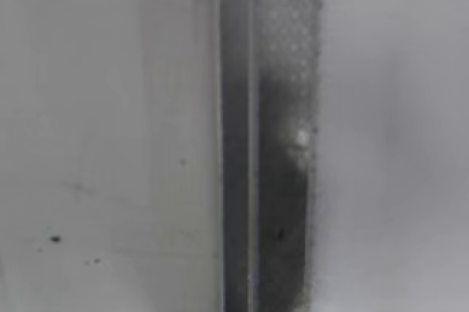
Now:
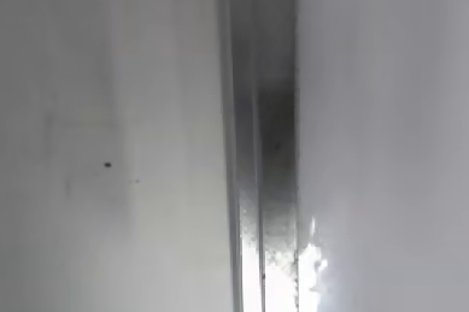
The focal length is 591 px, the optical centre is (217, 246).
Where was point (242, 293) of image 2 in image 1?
out of view
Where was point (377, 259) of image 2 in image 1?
out of view
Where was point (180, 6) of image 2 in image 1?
[145, 31]
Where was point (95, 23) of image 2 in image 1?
[18, 51]
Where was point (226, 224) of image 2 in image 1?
out of view
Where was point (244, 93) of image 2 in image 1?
[237, 157]
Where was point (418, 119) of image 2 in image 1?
out of view
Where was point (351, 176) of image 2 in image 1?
[384, 272]
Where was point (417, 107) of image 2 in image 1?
out of view
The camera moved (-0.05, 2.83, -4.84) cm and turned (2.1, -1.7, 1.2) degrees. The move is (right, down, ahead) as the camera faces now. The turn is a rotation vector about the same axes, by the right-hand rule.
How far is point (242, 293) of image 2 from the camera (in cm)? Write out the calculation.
Same point in image 1: out of view, so can't triangulate
Depth ≈ 17.8 cm
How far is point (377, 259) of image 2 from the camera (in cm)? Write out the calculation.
Same point in image 1: out of view, so can't triangulate
Depth ≈ 17.4 cm
